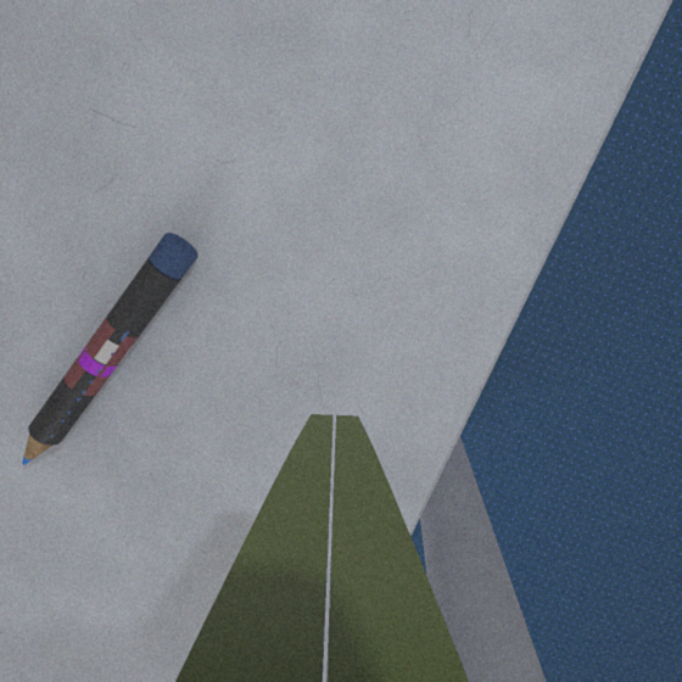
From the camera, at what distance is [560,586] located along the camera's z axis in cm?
110.9

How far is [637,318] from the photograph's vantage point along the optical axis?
96.0cm

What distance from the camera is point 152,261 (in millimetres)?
210

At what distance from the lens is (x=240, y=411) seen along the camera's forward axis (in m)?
0.240

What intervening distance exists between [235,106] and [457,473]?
2.037ft

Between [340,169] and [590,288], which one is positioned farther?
[590,288]

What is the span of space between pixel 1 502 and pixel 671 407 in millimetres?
1109

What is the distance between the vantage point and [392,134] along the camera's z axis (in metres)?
0.205

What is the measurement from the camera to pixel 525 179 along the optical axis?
8.07 inches

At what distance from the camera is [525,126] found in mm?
200

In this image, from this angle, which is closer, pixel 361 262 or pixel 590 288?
pixel 361 262

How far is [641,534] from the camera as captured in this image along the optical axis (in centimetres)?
106.4

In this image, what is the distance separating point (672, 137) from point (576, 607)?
0.980m

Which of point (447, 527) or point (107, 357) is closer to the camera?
point (107, 357)

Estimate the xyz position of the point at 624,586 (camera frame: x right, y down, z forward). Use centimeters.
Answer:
(61.7, 53.5, 109.6)

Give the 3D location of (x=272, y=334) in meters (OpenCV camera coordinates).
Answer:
(-0.031, -0.003, 0.229)

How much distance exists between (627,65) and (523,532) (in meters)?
1.072
